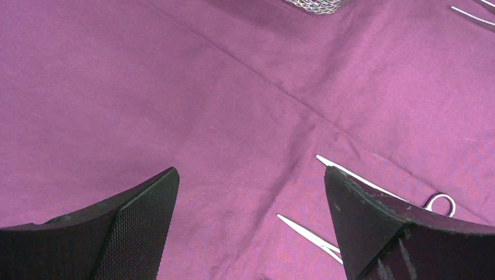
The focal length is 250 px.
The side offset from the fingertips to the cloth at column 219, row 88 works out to 0.03 m left.
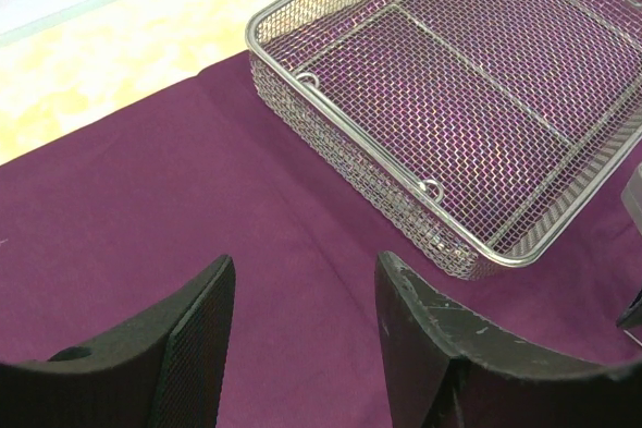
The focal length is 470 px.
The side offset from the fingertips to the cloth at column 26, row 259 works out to 0.19 m left.
